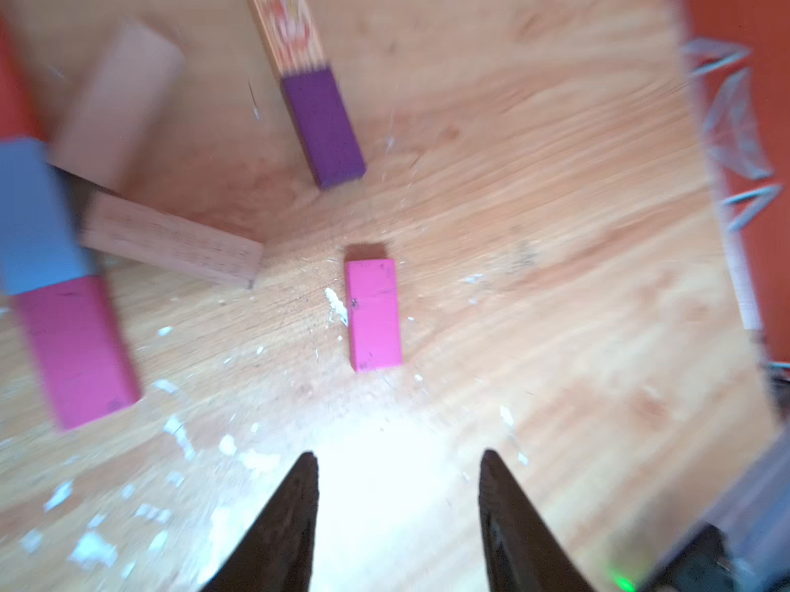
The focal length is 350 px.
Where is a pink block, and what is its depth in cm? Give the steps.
Position in the image: (373, 316)
Opposite edges: (369, 259), (377, 369)
Size in pixels = sqrt((377 - 369)^2 + (369 - 259)^2) = 110 px
Real size ≈ 6.4 cm
Depth = focal length * real size / size in pixels = 350 * 6.4 / 110 = 20.4 cm
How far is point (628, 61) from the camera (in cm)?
31.1
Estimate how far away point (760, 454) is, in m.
0.367
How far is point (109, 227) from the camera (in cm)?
16.6
